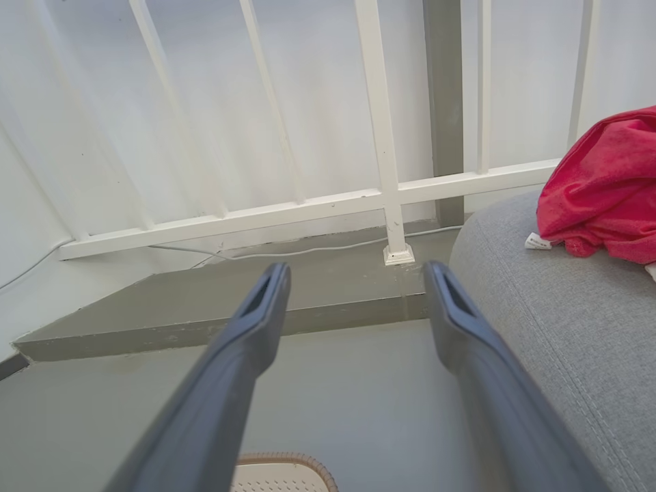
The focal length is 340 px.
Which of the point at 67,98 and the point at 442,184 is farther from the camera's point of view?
the point at 67,98

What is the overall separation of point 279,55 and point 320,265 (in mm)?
547

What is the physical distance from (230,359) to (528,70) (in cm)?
103.8

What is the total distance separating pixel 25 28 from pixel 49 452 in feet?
2.954

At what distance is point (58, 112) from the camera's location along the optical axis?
802 mm

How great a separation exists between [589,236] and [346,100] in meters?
0.735

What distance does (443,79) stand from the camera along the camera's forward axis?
79.0cm

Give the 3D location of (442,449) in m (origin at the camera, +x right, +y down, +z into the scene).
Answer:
(0.177, 0.317, 0.505)

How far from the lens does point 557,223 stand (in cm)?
29.9

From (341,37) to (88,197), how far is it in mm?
774

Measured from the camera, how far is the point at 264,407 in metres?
0.643

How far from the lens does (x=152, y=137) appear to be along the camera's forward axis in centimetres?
96.6

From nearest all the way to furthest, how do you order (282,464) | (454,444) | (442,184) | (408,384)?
1. (282,464)
2. (454,444)
3. (408,384)
4. (442,184)

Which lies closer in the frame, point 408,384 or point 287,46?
point 408,384

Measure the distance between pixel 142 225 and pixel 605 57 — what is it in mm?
1244

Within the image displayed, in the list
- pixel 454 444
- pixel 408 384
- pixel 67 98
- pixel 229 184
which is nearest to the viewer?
pixel 454 444

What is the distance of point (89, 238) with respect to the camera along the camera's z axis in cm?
87.9

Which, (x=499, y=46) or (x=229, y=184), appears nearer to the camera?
(x=499, y=46)

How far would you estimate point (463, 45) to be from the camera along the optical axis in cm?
76.4

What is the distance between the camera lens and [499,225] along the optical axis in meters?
0.404

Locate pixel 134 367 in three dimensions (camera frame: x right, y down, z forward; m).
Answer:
(-0.469, 0.294, 0.821)

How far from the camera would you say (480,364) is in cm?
7.1

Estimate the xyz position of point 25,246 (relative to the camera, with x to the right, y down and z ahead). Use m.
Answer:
(-0.752, 0.001, 0.837)
